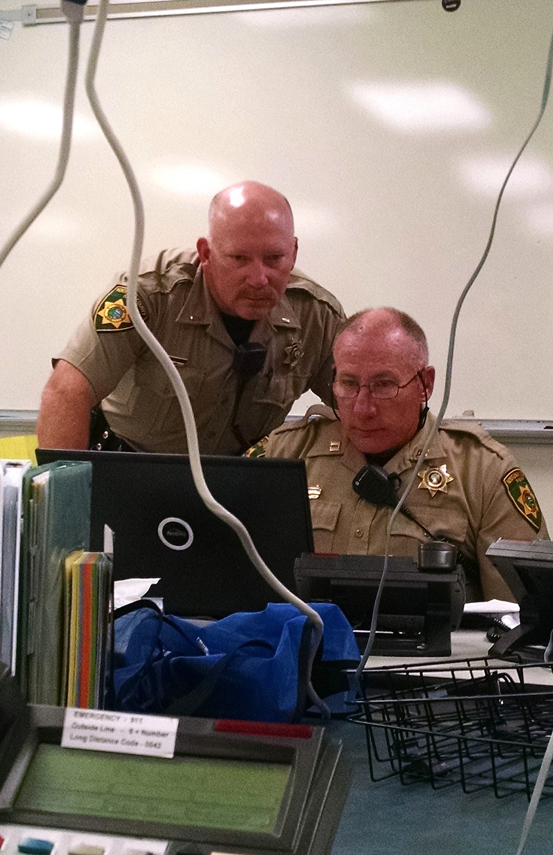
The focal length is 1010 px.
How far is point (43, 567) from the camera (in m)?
0.764
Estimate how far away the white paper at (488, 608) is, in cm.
160.6
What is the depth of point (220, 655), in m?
0.958
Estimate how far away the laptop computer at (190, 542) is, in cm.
139.9
